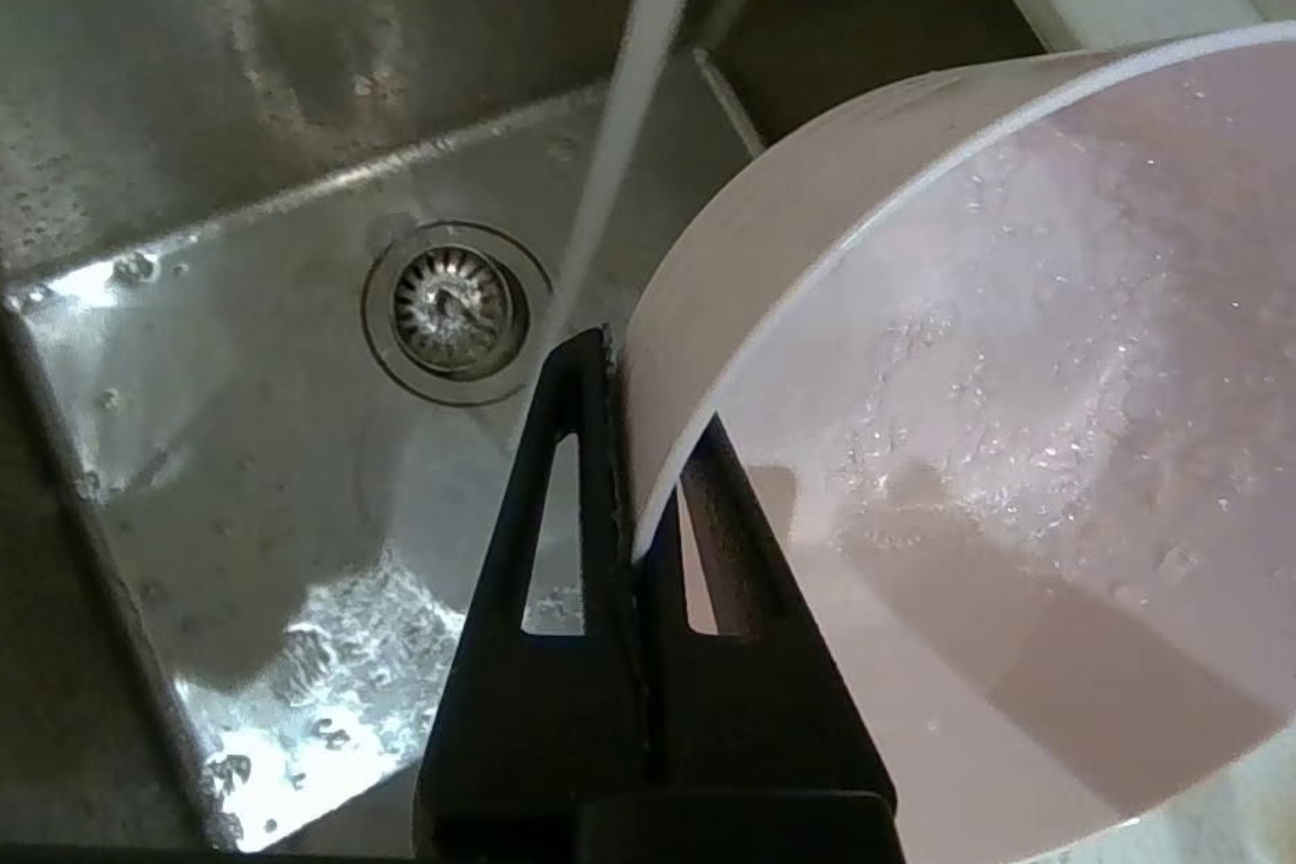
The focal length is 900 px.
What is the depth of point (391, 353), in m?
0.535
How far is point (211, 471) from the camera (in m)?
0.503
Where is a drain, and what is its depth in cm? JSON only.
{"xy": [456, 280], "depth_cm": 55.1}
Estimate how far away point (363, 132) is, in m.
0.521
